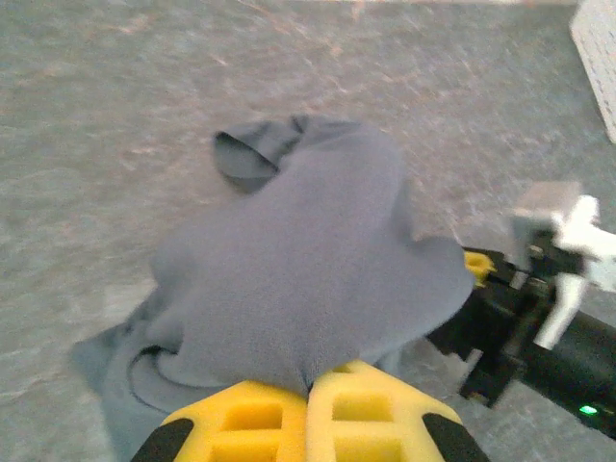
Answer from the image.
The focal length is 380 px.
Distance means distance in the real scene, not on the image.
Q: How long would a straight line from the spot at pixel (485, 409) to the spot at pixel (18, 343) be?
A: approx. 40.5 cm
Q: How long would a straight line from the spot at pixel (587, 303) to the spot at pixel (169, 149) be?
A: approx. 45.2 cm
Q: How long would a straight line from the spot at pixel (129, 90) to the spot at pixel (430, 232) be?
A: approx. 35.3 cm
